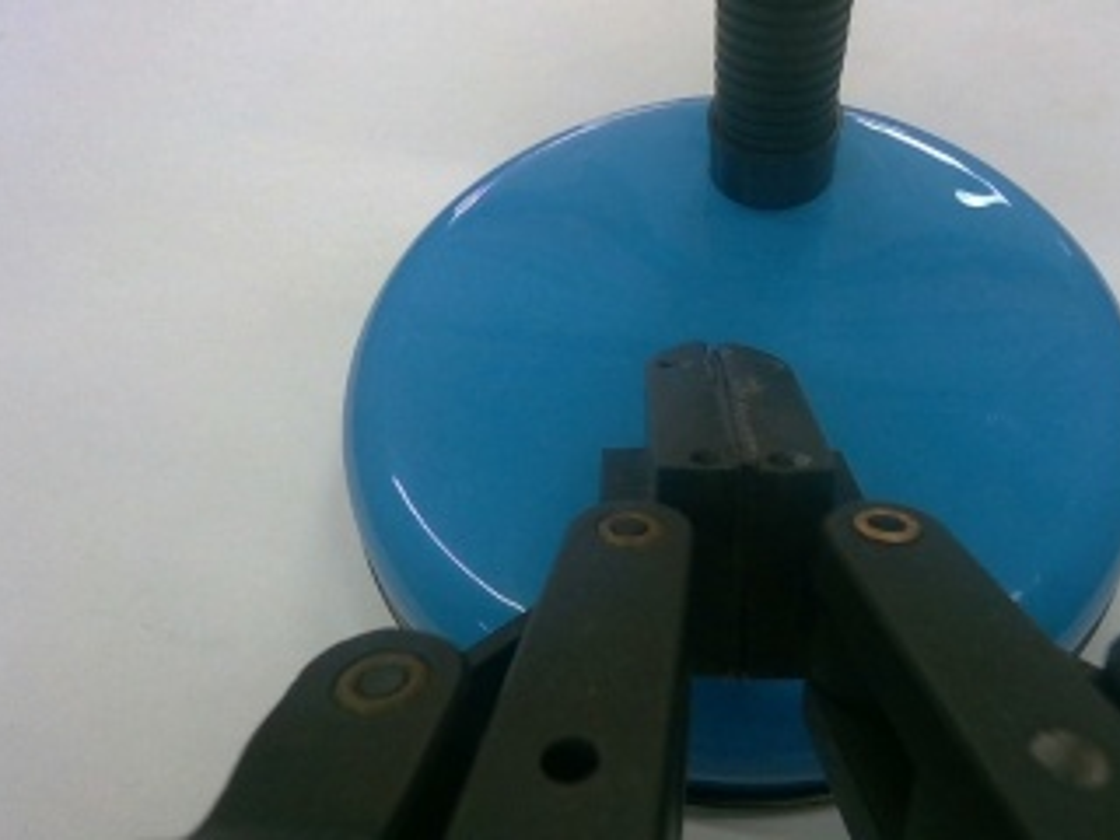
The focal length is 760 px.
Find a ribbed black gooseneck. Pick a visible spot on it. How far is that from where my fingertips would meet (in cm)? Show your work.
Where the fingertips would meet: pixel (716, 463), depth ≈ 11.2 cm
Ribbed black gooseneck: pixel (775, 78), depth ≈ 13.0 cm
Ahead = object depth - fingertip depth = 13.0 - 11.2 = 1.8 cm
Right of the fingertips ≈ 1.1 cm
Down from the fingertips ≈ -6.5 cm
Distance = √(ahead² + right² + down²) = √(1.8² + 1.1² + (-6.5)²) = 6.8 cm
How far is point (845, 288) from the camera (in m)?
0.136
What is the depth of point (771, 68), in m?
0.128
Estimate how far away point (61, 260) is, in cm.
18.6
